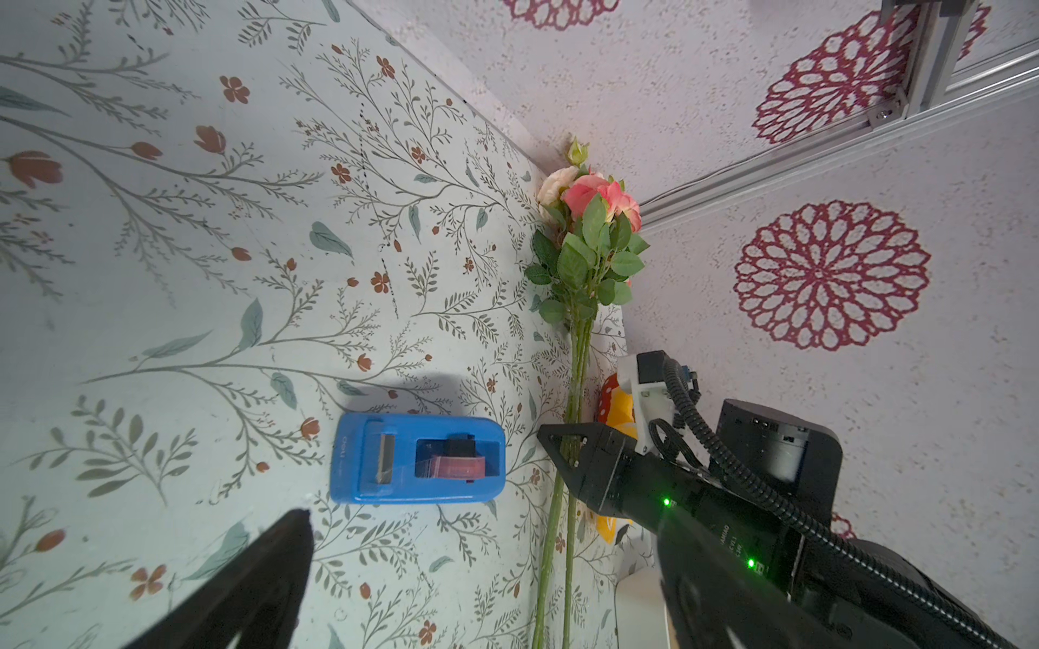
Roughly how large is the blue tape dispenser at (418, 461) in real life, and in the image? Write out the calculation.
Actual size: about 11.5 cm
Endpoints: (331, 458), (505, 464)
Size in the image = sqrt((505 - 331)^2 + (464 - 458)^2) = 174 px
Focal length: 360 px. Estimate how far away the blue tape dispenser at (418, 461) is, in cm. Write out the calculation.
Distance = focal length * actual size / size in the image = 360 * 11.5 / 174 = 23.8 cm
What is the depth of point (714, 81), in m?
0.446
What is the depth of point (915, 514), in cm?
44.4
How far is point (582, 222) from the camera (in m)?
0.443
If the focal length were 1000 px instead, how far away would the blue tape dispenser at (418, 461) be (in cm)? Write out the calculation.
Distance = focal length * actual size / size in the image = 1000 * 11.5 / 174 = 66.1 cm
